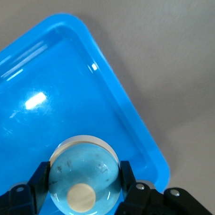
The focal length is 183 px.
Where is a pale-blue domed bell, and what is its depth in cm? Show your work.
Location: (84, 179)
Edges: (49, 175), (119, 175)
Size in pixels = 119 − 49 = 70 px
True size ≈ 5.3 cm
Depth = focal length × true size ÷ size in pixels = 183 × 5.3 ÷ 70 = 13.9 cm
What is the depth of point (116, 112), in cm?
25.6
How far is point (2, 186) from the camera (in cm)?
28.7
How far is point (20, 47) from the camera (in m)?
0.22
